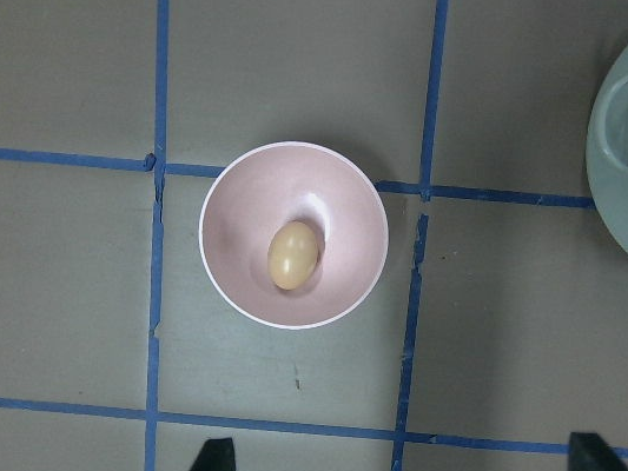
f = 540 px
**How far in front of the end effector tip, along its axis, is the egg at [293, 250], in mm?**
Around 308mm

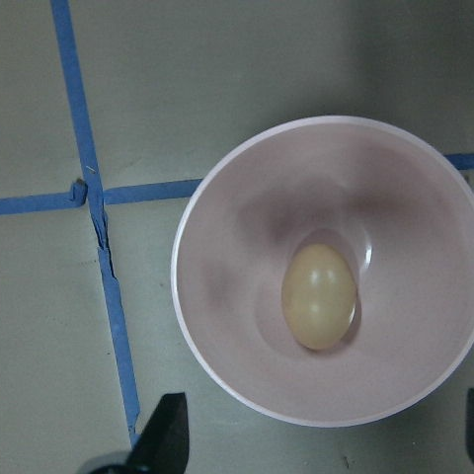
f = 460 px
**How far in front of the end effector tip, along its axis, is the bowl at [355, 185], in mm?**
Around 109mm

